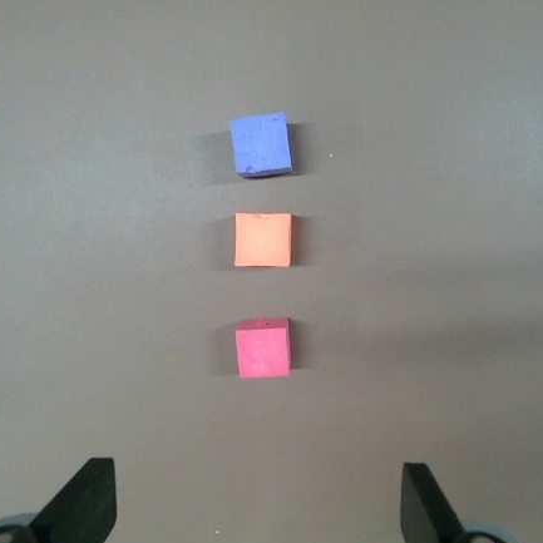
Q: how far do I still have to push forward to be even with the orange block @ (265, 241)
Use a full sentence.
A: Along the gripper's pointing direction, the orange block @ (265, 241) lies ahead of the fingertips by 0.398 m.
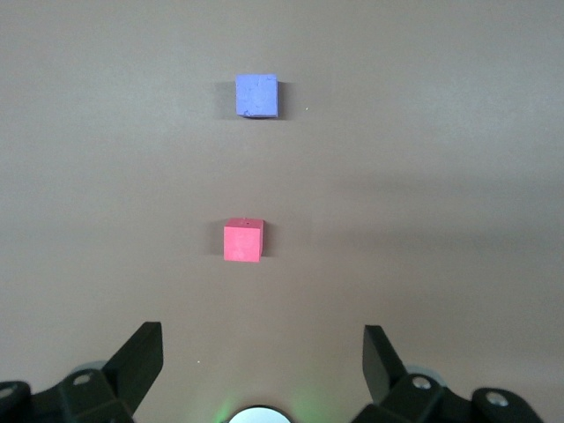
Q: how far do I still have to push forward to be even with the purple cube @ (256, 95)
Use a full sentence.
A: Along the gripper's pointing direction, the purple cube @ (256, 95) lies ahead of the fingertips by 0.370 m.
